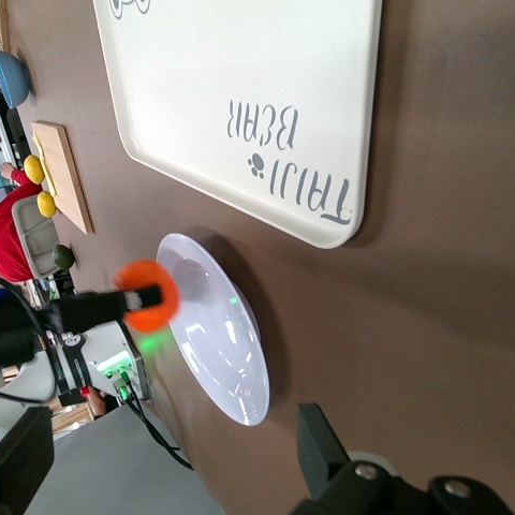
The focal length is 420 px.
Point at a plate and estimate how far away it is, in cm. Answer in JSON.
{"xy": [214, 327], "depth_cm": 49.0}
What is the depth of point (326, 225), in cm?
27.8
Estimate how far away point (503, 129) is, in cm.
17.2
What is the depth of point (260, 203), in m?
0.334
